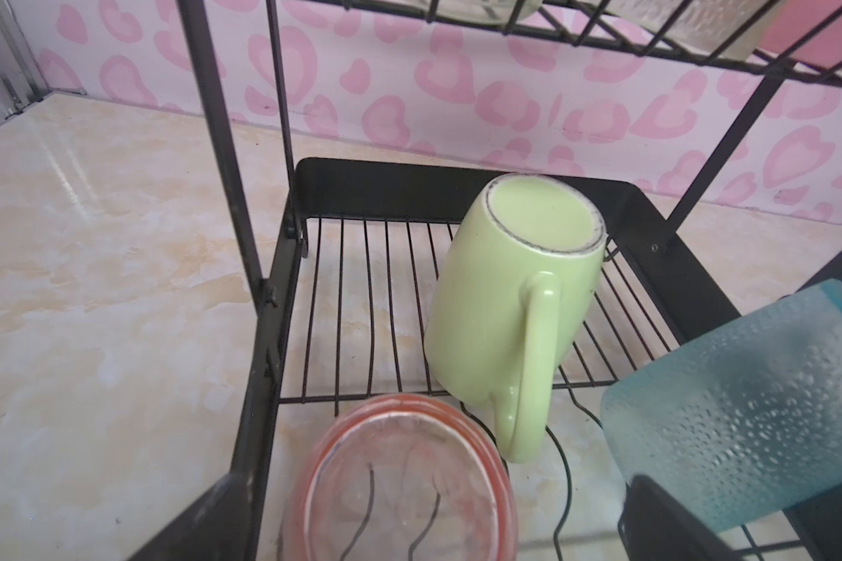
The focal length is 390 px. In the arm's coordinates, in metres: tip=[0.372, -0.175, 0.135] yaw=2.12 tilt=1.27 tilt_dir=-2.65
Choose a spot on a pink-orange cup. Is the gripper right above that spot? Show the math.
Pink-orange cup: pixel (401, 517)
Spot straight below the gripper: (417, 523)
Gap right in the image: about -0.005 m
Gap up in the image: about 0.002 m
Image right, in the arm's axes = (cos(yaw), sin(yaw)) = (cos(2.12), sin(2.12)) = (-0.522, 0.853)
Image up, in the arm's axes = (-sin(yaw), cos(yaw)) = (-0.853, -0.522)
Move = gap right * image right + gap up * image up = -0.005 * (-0.522, 0.853) + 0.002 * (-0.853, -0.522) = (0.001, -0.005) m
Target = tip + move = (0.372, -0.175) + (0.001, -0.005) = (0.373, -0.180) m
Distance to move = sqrt(0.001^2 + (-0.005)^2) = 0.005 m
Lined up (within 0.02 m)? 0.005 < 0.02, so yes
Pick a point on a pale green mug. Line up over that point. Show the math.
Pale green mug: pixel (497, 314)
Spot straight below the gripper: (417, 523)
Gap right in the image: about 0.036 m
Gap up in the image: about 0.082 m
Image right, in the arm's axes = (cos(yaw), sin(yaw)) = (cos(2.12), sin(2.12)) = (-0.522, 0.853)
Image up, in the arm's axes = (-sin(yaw), cos(yaw)) = (-0.853, -0.522)
Move = gap right * image right + gap up * image up = 0.036 * (-0.522, 0.853) + 0.082 * (-0.853, -0.522) = (-0.089, -0.012) m
Target = tip + move = (0.372, -0.175) + (-0.089, -0.012) = (0.283, -0.187) m
Distance to move = sqrt((-0.089)^2 + (-0.012)^2) = 0.090 m
Lined up before moving (within 0.02 m)? 0.090 >= 0.02, so no
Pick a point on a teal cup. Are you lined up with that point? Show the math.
Teal cup: pixel (780, 398)
Spot straight below the gripper: (417, 523)
Gap right in the image: about 0.145 m
Gap up in the image: about 0.046 m
Image right, in the arm's axes = (cos(yaw), sin(yaw)) = (cos(2.12), sin(2.12)) = (-0.522, 0.853)
Image up, in the arm's axes = (-sin(yaw), cos(yaw)) = (-0.853, -0.522)
Move = gap right * image right + gap up * image up = 0.145 * (-0.522, 0.853) + 0.046 * (-0.853, -0.522) = (-0.115, 0.100) m
Target = tip + move = (0.372, -0.175) + (-0.115, 0.100) = (0.257, -0.075) m
Distance to move = sqrt((-0.115)^2 + 0.100^2) = 0.152 m
Lined up (within 0.02 m)? 0.152 >= 0.02, so no
